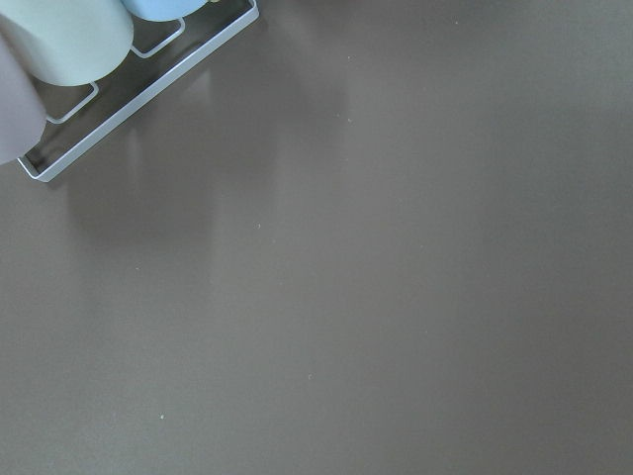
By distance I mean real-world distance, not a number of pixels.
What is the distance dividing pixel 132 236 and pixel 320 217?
152 millimetres

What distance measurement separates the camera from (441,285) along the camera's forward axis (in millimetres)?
355

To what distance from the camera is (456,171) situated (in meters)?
0.362

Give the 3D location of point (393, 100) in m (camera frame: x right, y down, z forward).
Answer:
(0.061, -0.112, 0.368)

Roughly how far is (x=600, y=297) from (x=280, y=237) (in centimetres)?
25.0

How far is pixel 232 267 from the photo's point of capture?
36.3 cm

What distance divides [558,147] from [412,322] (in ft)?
0.583

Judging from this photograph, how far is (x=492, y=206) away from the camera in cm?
35.8

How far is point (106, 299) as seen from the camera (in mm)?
365

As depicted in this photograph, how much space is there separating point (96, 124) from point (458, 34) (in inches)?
11.89

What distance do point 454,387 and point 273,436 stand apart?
5.63 inches

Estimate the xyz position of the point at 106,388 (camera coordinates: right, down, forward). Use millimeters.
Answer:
(-165, 116, 360)

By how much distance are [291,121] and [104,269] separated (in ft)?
0.626

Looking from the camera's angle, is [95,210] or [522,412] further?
[95,210]

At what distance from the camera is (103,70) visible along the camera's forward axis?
11.50 inches

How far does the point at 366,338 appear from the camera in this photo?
0.355m

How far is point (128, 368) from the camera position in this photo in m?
0.361

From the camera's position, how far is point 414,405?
13.76 inches

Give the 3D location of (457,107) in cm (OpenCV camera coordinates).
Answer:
(11.2, -10.5, 36.5)
